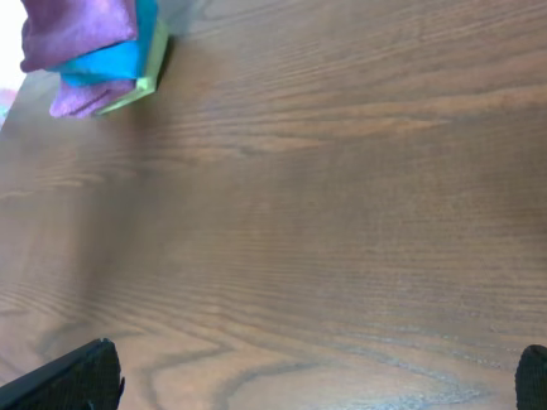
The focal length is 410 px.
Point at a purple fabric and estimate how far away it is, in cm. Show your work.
Position in the image: (72, 27)
Endpoints: (23, 35), (137, 35)
Size in pixels = 137 - 23 = 114 px
Real size ≈ 14.6 cm
Depth = focal length × real size / size in pixels = 410 × 14.6 / 114 = 52.5 cm
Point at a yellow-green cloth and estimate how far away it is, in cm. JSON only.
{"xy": [145, 82], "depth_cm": 53.9}
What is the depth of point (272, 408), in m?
0.292
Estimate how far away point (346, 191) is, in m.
0.325
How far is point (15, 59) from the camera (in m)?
1.002
